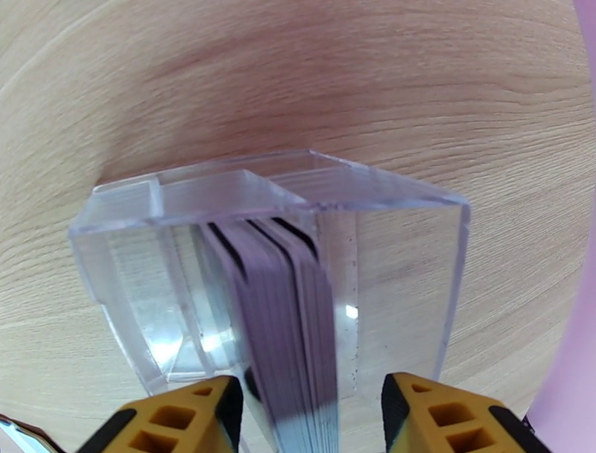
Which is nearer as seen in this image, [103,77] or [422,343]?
[103,77]

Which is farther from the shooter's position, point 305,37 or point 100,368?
point 100,368

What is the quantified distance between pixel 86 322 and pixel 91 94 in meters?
0.113

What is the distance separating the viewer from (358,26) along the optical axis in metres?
0.097

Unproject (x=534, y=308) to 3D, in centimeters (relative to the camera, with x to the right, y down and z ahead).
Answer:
(16.0, 5.3, 17.1)

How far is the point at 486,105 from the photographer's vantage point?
11.4 centimetres

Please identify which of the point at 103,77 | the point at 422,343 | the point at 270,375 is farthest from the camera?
the point at 422,343

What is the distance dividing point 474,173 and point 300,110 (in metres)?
0.083

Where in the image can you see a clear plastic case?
(149, 223)

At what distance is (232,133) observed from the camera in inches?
4.21

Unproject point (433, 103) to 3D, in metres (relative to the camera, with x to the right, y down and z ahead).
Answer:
(0.051, -0.053, 0.112)

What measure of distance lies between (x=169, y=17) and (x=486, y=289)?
0.659 feet

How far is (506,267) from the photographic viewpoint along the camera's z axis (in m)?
0.151

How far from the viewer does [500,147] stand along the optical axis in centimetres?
12.3

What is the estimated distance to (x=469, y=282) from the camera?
0.490 feet

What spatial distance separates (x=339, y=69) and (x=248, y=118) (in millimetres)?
38

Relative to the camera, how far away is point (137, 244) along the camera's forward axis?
11.6 centimetres

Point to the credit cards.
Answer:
[287,313]

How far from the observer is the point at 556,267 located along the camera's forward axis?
6.33 inches
